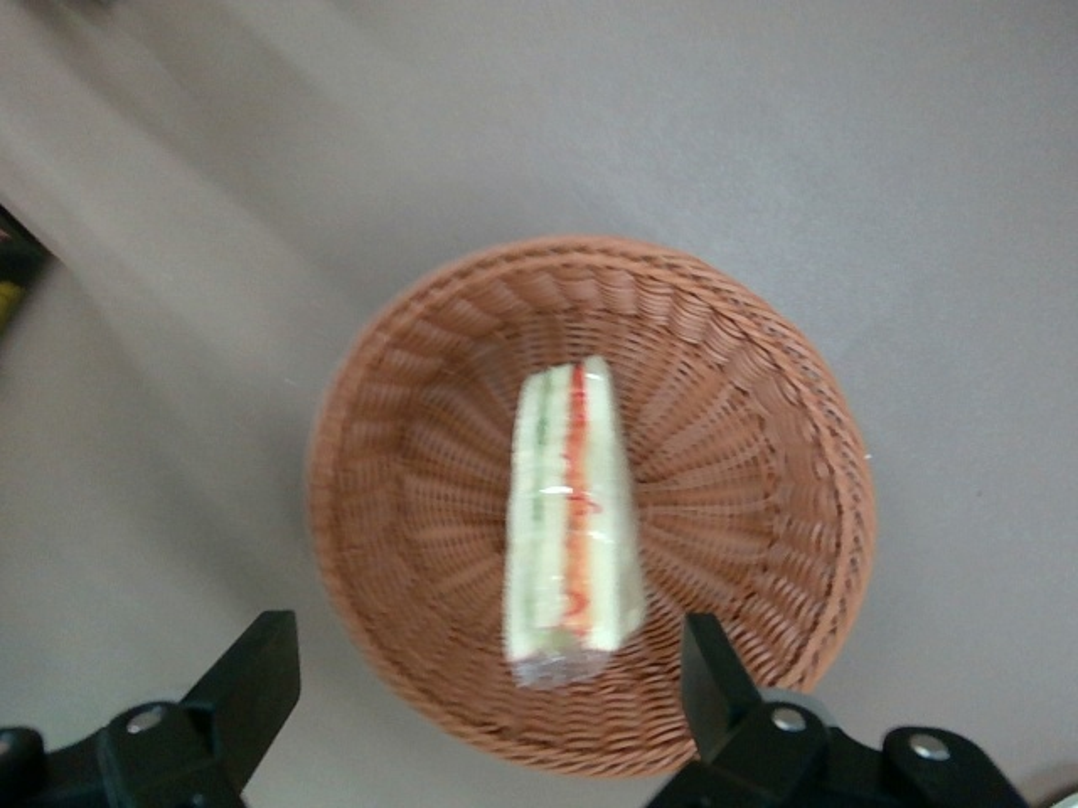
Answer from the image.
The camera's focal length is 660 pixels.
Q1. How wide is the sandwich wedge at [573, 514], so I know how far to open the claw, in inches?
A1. Roughly 2.3in

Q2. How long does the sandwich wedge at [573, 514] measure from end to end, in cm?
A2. Roughly 15.5cm

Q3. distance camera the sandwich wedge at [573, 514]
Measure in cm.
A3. Roughly 28.9cm

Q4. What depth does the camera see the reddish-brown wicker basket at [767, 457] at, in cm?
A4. Roughly 35.3cm

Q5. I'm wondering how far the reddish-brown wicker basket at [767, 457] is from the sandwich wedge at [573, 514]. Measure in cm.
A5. Roughly 12.7cm

